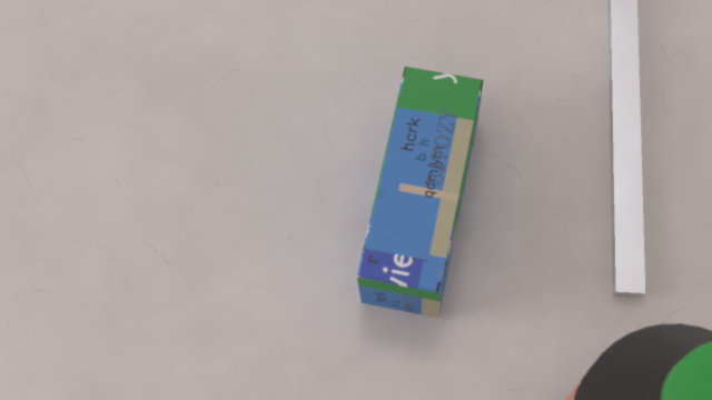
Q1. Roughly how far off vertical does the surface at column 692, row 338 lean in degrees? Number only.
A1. 30

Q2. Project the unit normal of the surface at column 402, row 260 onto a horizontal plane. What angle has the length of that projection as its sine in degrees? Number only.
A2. 0

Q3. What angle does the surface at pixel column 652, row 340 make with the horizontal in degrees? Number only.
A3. 60

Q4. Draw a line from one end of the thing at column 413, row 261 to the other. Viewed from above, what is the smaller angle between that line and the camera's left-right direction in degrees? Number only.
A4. 78

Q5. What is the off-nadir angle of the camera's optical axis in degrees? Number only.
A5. 21

